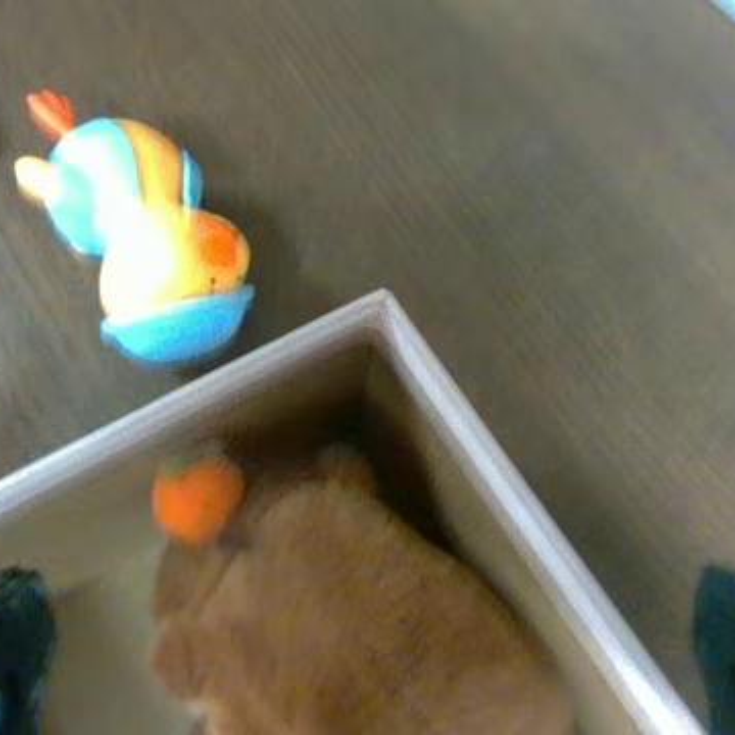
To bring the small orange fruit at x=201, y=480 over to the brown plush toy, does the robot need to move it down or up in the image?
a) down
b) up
a
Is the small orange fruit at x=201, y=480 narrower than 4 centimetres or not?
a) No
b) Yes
b
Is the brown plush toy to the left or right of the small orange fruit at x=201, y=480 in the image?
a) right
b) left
a
